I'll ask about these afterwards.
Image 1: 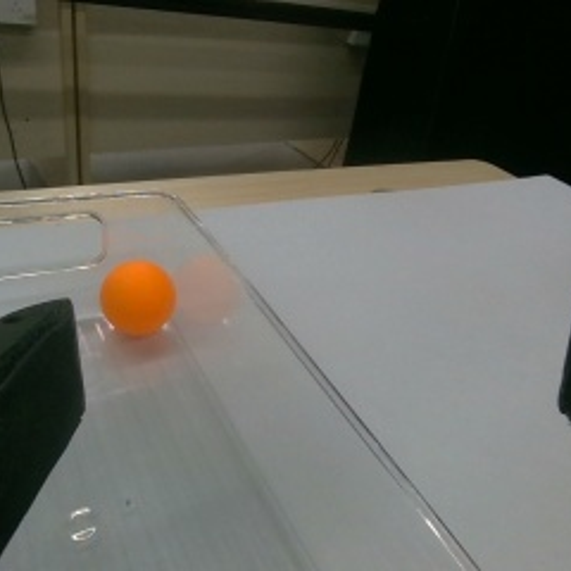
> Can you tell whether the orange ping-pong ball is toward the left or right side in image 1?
left
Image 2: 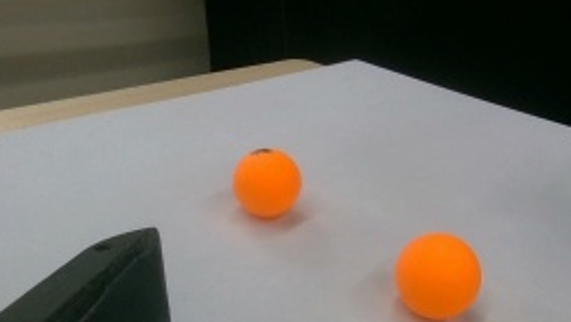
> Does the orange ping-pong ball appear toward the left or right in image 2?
right
